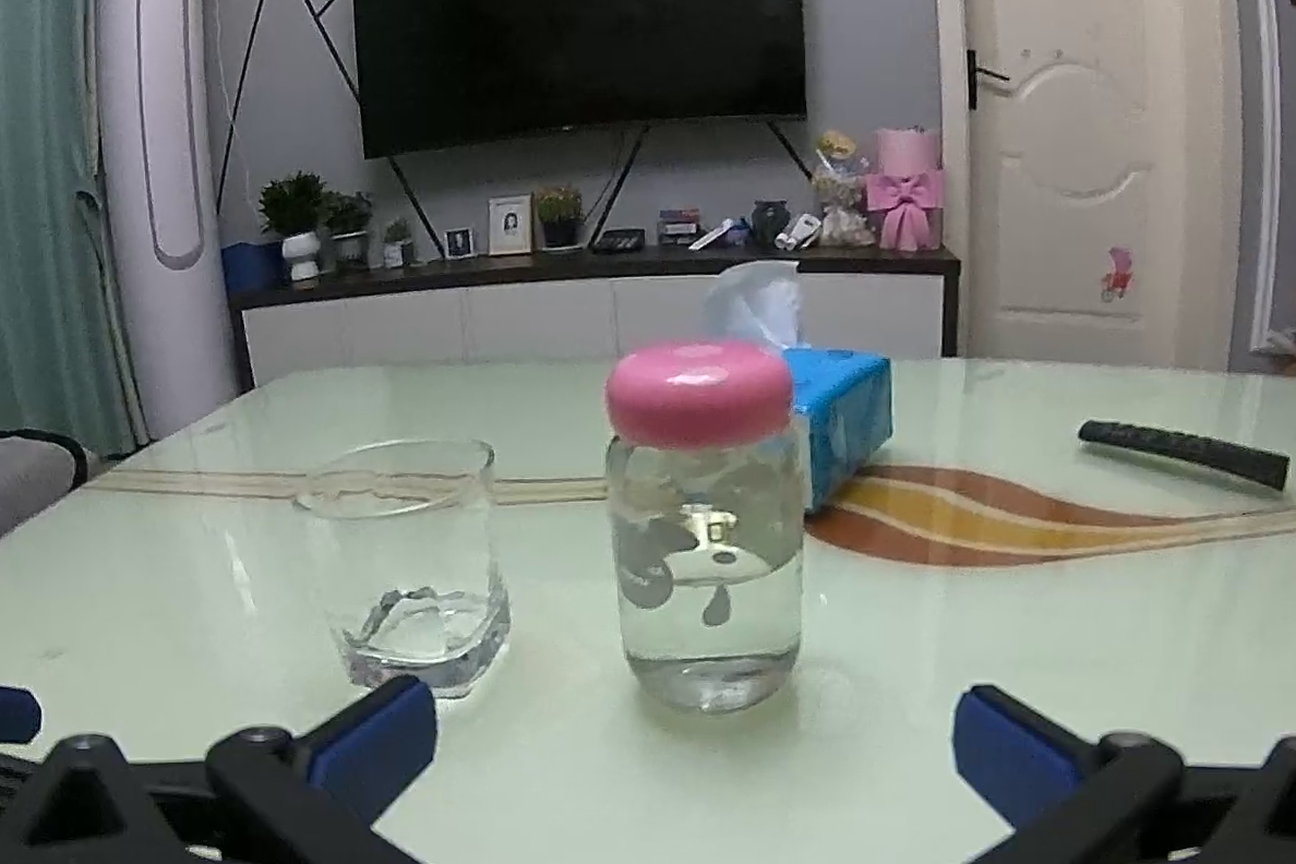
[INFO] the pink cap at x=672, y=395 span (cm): 6
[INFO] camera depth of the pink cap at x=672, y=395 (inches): 10
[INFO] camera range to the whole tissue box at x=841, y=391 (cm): 47
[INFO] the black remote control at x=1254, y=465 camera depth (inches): 19
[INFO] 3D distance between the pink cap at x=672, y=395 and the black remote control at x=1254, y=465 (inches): 18
